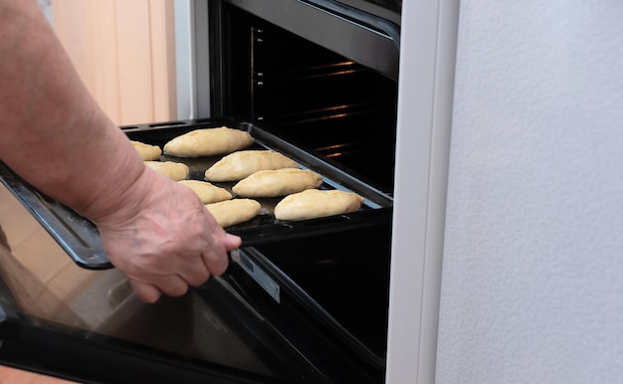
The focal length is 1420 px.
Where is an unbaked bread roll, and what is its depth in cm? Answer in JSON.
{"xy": [247, 164], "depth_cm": 173.3}
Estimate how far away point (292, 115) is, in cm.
188.5
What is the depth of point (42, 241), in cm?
167.6
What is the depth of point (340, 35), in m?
1.486
